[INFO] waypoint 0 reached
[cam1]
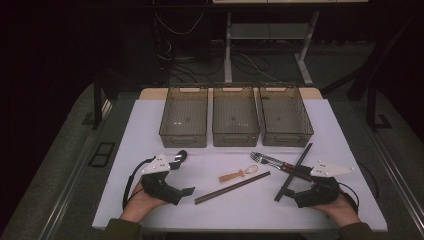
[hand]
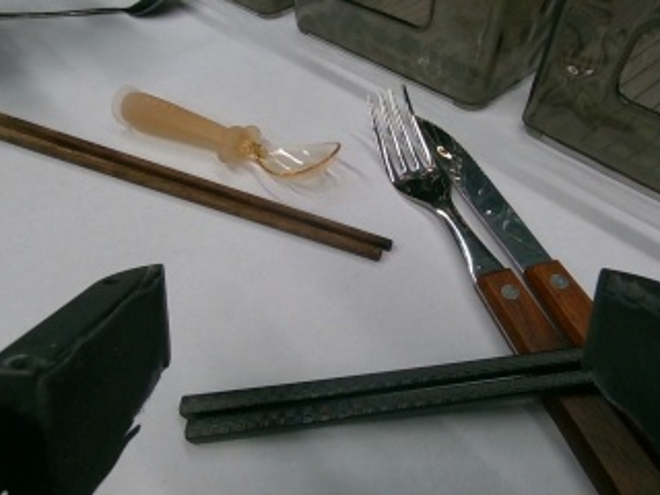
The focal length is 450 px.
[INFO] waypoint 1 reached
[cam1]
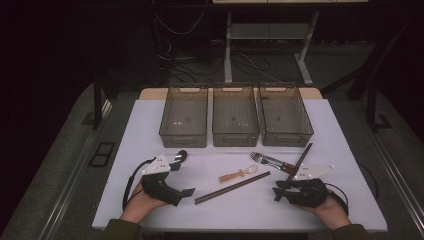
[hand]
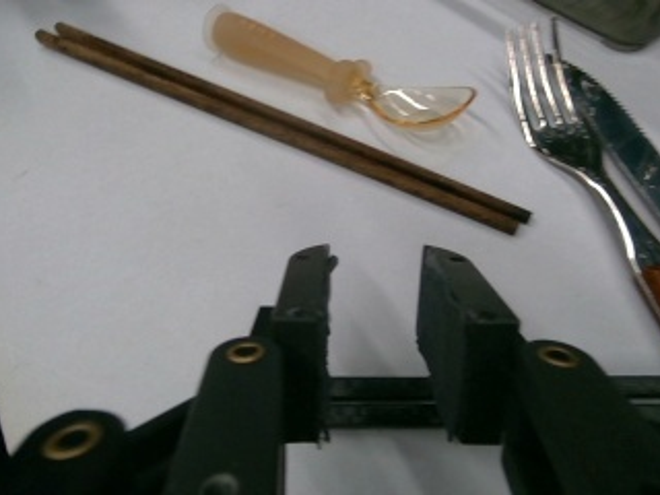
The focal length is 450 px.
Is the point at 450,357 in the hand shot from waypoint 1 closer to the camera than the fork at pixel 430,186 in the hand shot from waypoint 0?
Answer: Yes.
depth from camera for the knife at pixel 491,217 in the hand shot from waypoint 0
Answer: About 6.9 inches.
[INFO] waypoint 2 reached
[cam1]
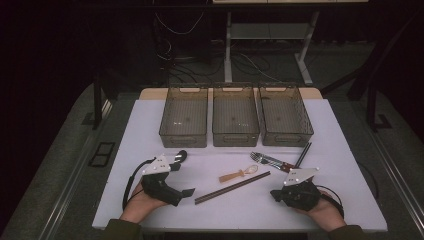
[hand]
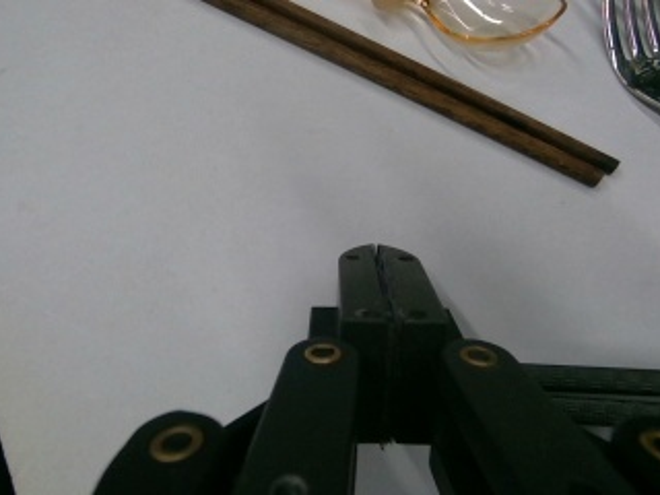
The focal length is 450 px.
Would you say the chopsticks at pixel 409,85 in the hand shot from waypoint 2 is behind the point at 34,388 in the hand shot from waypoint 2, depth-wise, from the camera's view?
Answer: Yes.
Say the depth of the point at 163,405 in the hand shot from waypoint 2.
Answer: About 4.2 inches.
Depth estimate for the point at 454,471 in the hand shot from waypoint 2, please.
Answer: About 2.5 inches.
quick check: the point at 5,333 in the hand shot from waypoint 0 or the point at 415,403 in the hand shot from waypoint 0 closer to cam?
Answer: The point at 415,403 in the hand shot from waypoint 0.
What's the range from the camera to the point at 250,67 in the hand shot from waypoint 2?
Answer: About 5.8 inches.
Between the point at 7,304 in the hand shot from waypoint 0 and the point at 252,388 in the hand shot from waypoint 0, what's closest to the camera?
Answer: The point at 252,388 in the hand shot from waypoint 0.
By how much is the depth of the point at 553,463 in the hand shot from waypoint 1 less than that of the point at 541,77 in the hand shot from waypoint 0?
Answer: 5.6 inches.
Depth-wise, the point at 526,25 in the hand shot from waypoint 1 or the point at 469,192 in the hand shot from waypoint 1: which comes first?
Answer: The point at 469,192 in the hand shot from waypoint 1.
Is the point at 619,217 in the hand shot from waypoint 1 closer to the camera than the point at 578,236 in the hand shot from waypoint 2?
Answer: No.
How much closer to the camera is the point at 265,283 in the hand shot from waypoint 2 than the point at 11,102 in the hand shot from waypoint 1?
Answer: 3.7 inches.
